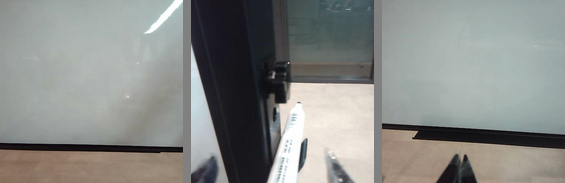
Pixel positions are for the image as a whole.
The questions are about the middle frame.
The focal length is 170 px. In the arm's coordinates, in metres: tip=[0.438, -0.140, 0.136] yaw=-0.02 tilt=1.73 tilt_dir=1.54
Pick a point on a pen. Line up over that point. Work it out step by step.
Pen: pixel (289, 147)
Going straight down, the gripper lands at: (271, 158)
Gap right in the image ≈ 0.010 m
Gap up in the image ≈ 0.012 m
Image right, in the arm's axes = (cos(yaw), sin(yaw)) = (cos(-0.02), sin(-0.02)) = (1.000, -0.020)
Image up, in the arm's axes = (-sin(yaw), cos(yaw)) = (0.020, 1.000)
Move = gap right · image right + gap up · image up = 0.010 · (1.000, -0.020) + 0.012 · (0.020, 1.000) = (0.010, 0.012) m
Target = tip + move = (0.438, -0.140) + (0.010, 0.012) = (0.448, -0.128) m
Length of the move = √(0.010² + 0.012²) = 0.016 m
Lined up to begin with (within 0.02 m)? 0.016 < 0.02, so yes
